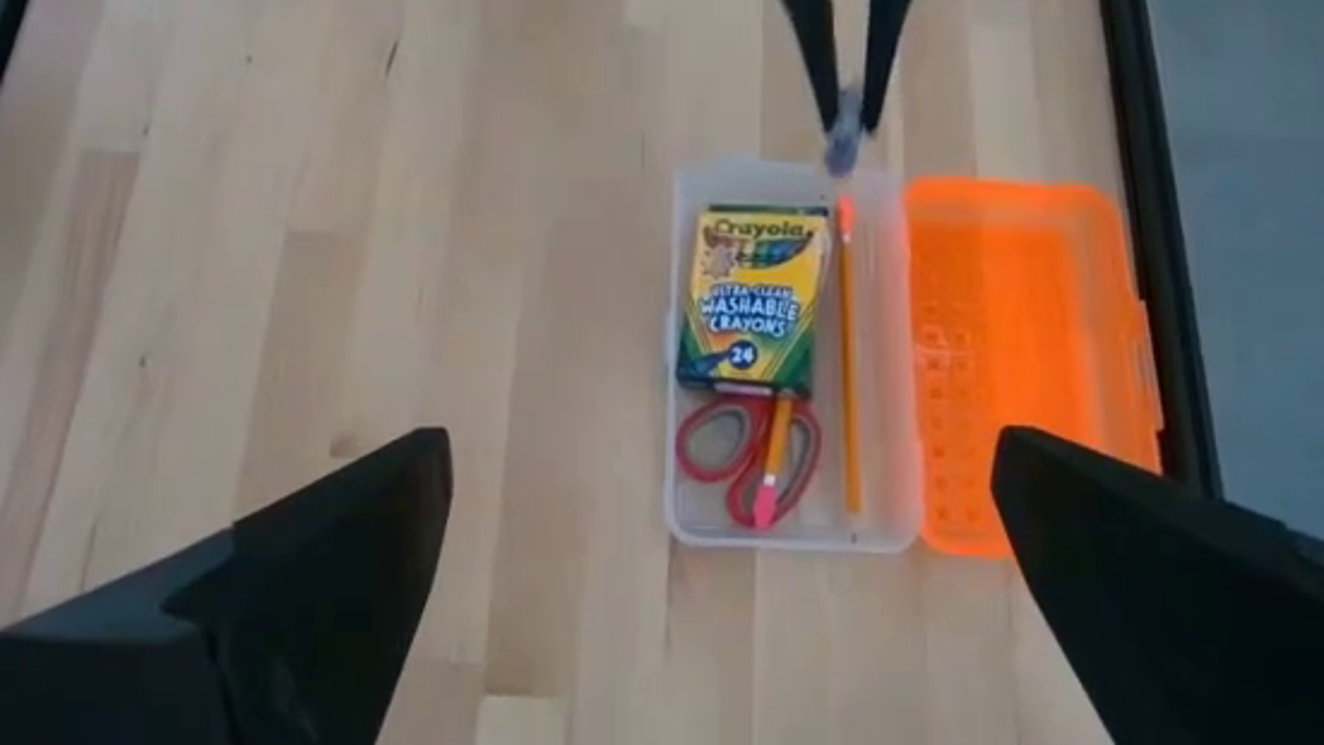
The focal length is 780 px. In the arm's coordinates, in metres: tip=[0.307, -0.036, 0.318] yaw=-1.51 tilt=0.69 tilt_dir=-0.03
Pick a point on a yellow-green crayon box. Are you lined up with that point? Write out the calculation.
Yellow-green crayon box: at (760, 296)
Going straight down, the gripper lands at: (609, 565)
Gap right in the picture ≈ 0.078 m
Gap up in the picture ≈ 0.137 m
Picture right, in the arm's axes = (cos(yaw), sin(yaw)) = (cos(-1.51), sin(-1.51)) = (0.061, -0.998)
Picture up, in the arm's axes = (-sin(yaw), cos(yaw)) = (0.998, 0.061)
Move = gap right × picture right + gap up × picture up = 0.078 × (0.061, -0.998) + 0.137 × (0.998, 0.061) = (0.141, -0.069) m
Goal = tip + move = (0.307, -0.036) + (0.141, -0.069) = (0.448, -0.105) m
Length of the move = √(0.141² + (-0.069)²) = 0.157 m
Lined up (within 0.02 m)? 0.157 ≥ 0.02, so no
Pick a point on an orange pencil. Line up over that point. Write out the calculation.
Orange pencil: at (849, 371)
Going straight down, the gripper lands at: (609, 565)
Gap right in the picture ≈ 0.138 m
Gap up in the picture ≈ 0.108 m
Picture right, in the arm's axes = (cos(yaw), sin(yaw)) = (cos(-1.51), sin(-1.51)) = (0.061, -0.998)
Picture up, in the arm's axes = (-sin(yaw), cos(yaw)) = (0.998, 0.061)
Move = gap right × picture right + gap up × picture up = 0.138 × (0.061, -0.998) + 0.108 × (0.998, 0.061) = (0.116, -0.131) m
Goal = tip + move = (0.307, -0.036) + (0.116, -0.131) = (0.423, -0.167) m
Length of the move = √(0.116² + (-0.131)²) = 0.175 m
Lined up before moving (within 0.02 m)? 0.175 ≥ 0.02, so no
